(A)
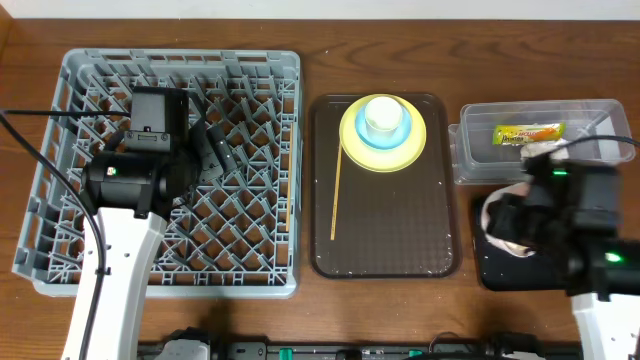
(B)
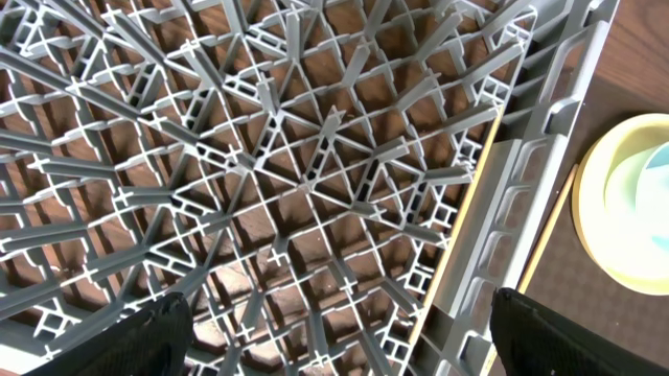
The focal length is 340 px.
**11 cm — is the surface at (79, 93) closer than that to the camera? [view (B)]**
No.

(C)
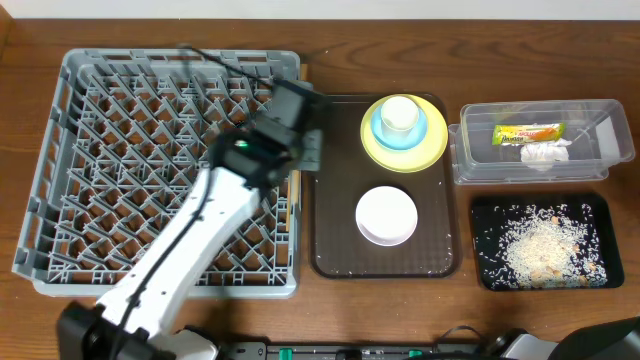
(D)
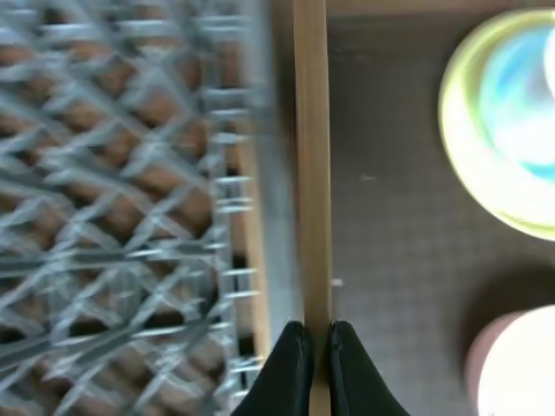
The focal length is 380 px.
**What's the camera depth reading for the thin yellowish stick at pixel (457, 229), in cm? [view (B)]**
About 31.7 cm.

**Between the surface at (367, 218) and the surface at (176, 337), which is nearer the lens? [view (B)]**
The surface at (176, 337).

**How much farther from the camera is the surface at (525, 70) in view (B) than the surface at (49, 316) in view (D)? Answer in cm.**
6.6 cm.

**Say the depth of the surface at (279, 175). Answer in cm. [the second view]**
About 30.7 cm.

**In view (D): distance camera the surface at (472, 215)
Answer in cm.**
About 28.0 cm.

